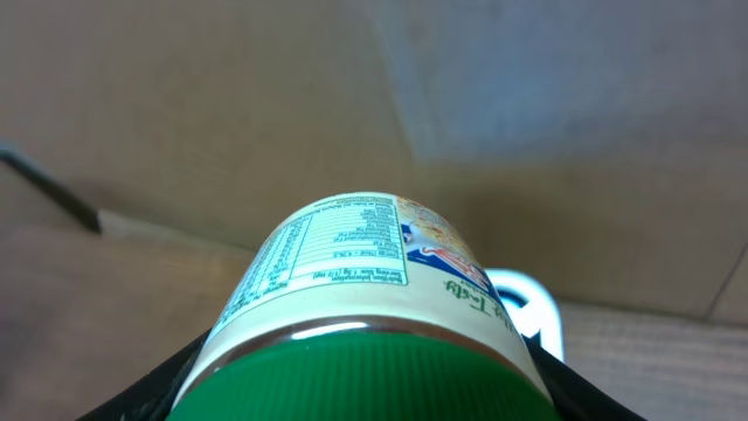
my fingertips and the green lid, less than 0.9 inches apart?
Nope.
